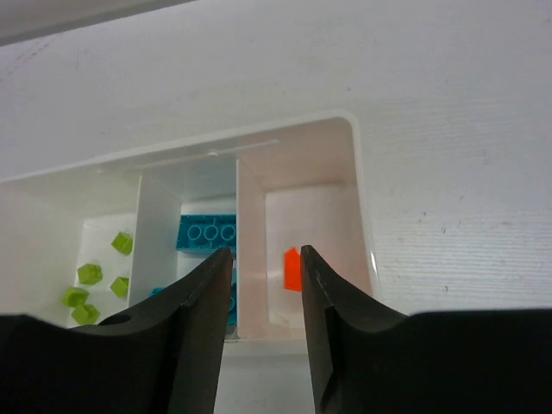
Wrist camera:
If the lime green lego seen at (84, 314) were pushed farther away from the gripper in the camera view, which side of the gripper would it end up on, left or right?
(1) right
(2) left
(2) left
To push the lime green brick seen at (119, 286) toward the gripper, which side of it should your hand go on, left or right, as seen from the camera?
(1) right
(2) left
(2) left
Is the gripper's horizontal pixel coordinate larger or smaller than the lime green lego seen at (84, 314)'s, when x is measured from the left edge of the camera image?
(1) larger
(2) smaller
(1) larger
